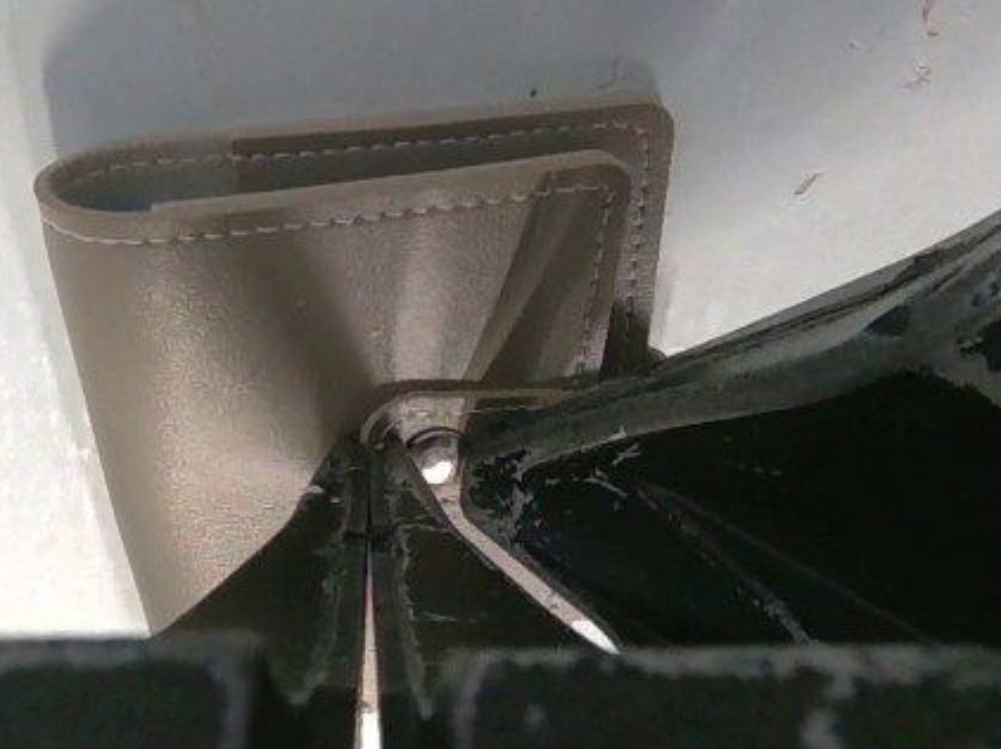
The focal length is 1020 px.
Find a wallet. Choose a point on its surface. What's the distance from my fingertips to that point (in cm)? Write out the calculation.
Where the fingertips would meet: at (378, 473), depth: about 14.9 cm
Wallet: at (335, 280), depth: about 12.7 cm
Forward = object depth - fingertip depth = 12.7 - 14.9 = -2.2 cm
Right of the fingertips: about -0.5 cm
Down from the fingertips: about -2.7 cm
Distance = sqrt(forward^2 + right^2 + down^2) = sqrt((-2.2)^2 + (-0.5)^2 + (-2.7)^2) = 3.5 cm
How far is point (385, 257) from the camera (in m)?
0.127
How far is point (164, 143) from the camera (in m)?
0.119
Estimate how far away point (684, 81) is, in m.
0.122
